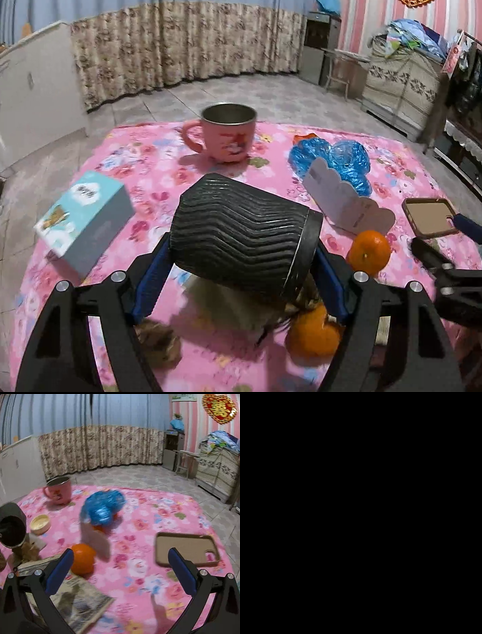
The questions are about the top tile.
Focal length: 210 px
Between the pink mug at 228,135 and the teal box at 82,216, which is further from where the shot was taken? Answer: The pink mug
Between the white scalloped card at 344,200 and the black ribbed cup at 239,231, which is further from where the shot was taken? Answer: The white scalloped card
Between the crumpled blue plastic bag at 334,163 and the spot at 326,54, which is further from where the shot was taken? Answer: The spot at 326,54
Between the spot at 86,246 and the spot at 303,35, which is further from where the shot was taken? Answer: The spot at 303,35
